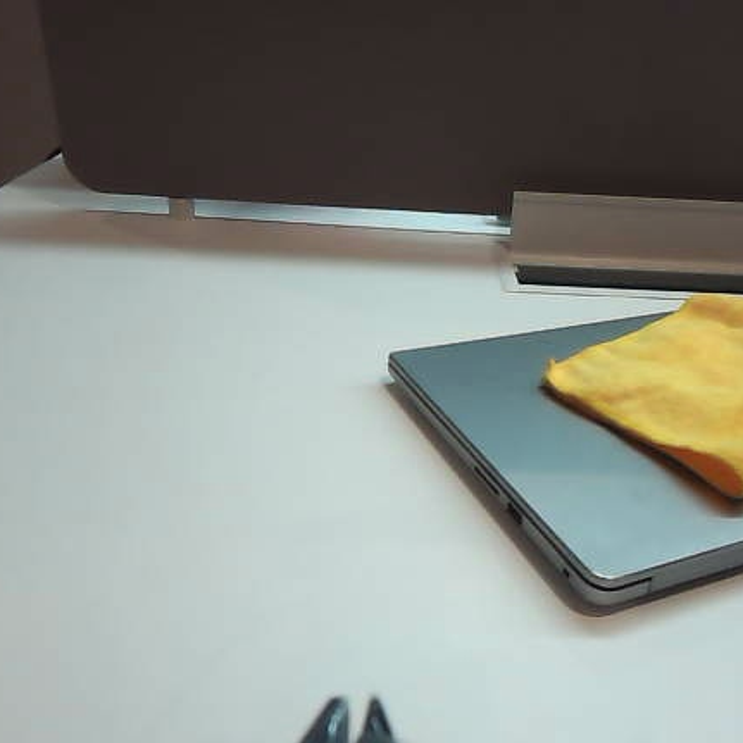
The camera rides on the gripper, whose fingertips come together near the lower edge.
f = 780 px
Measured at the fingertips, my distance to the laptop @ 590,473 is 0.306 m.
